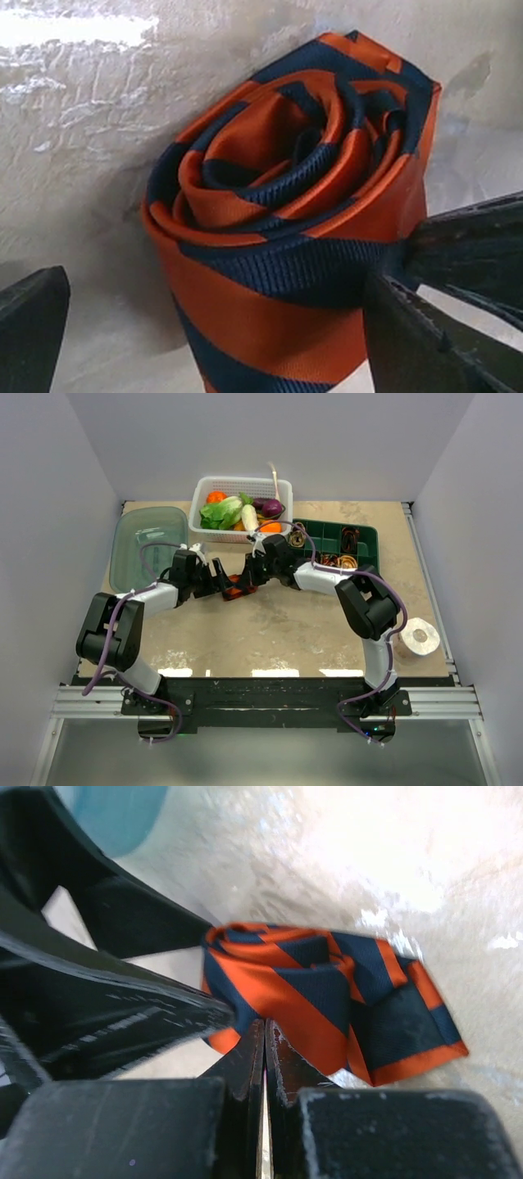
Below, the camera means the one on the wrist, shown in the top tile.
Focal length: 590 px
distance from the point at (x=194, y=75) to the point at (x=225, y=364) (mm) = 83
the point at (x=290, y=308) z-depth (mm) = 138
far object the point at (x=194, y=75) vs the point at (x=225, y=364) = point at (x=194, y=75)
farther item, the point at (x=410, y=333) vs the point at (x=500, y=288) = point at (x=500, y=288)
the point at (x=302, y=174) camera distance (mm) = 136
